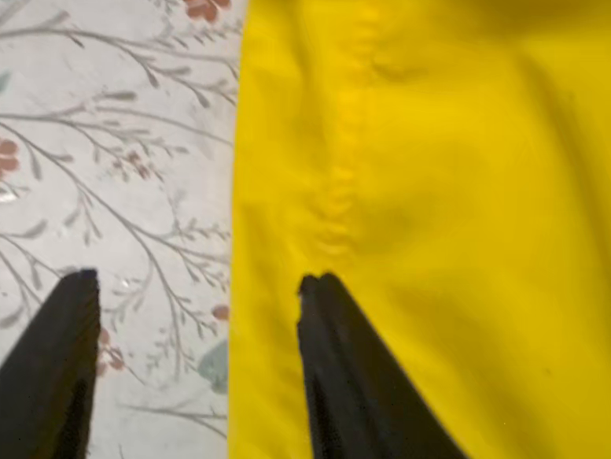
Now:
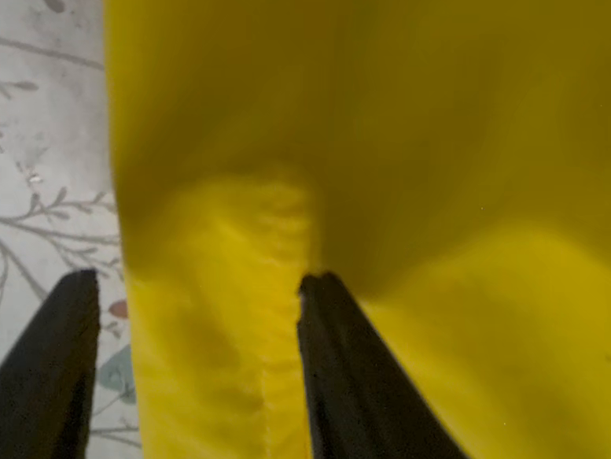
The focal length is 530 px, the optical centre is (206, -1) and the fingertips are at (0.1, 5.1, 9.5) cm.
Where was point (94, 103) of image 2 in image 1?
[220, 166]
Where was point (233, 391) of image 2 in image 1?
[292, 371]
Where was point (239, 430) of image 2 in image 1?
[296, 403]
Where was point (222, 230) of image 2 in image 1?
[291, 251]
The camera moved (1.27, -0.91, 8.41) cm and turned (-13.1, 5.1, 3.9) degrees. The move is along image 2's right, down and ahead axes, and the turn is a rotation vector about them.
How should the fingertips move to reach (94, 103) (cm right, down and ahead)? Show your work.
In image 1: (220, 166)
Lens distortion: small
With the camera's turn undone = (220, 166) rotated by (13.1, -5.1, -3.9) degrees = (180, 40)
Disparity in x = 180 - 94 = 86 px
Pixels from centre = 180 - 206 = -26 px
Depth = (focal length * move right - pixels from centre * move ahead) / disparity = (530 * 1.27 - (-26) * 8.41) / 86 = (673.1 - (-218.66)) / 86 = 891.76 / 86 = 10.4 cm
Right of the camera = (x - centre x) * depth / focal length = (94 - 206) * 10.4 / 530 = -2.2 cm
Down from the camera = (y - centre y) * depth / focal length = (103 - (-1)) * 10.4 / 530 = 2.0 cm
From the fingertips = (right, down, depth) - fingertips = (-2.2, 2.0, 10.4) - (0.1, 5.1, 9.5) = (-2.3, -3.1, 0.9) cm
Between the fingers? no
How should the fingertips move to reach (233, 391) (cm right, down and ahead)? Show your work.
In image 1: (292, 371)
Lens distortion: small
With the camera's turn undone = (292, 371) rotated by (13.1, -5.1, -3.9) degrees = (255, 206)
Disparity in y = 206 - 391 = -185 px
Pixels from centre = 206 - (-1) = 207 px
Depth = (focal length * move down - pixels from centre * move ahead) / disparity = (530 * (-0.91) - 207 * 8.41) / (-185) = (-482.3 - 1740.87) / (-185) = -2223.17 / (-185) = 12.0 cm
Right of the camera ~ 0.6 cm
Down from the camera ~ 8.3 cm
From the fingertips = (right, down, depth) - fingertips = (0.6, 8.3, 12.0) - (0.1, 5.1, 9.5) = (0.5, 3.2, 2.5) cm
Between the fingers? no
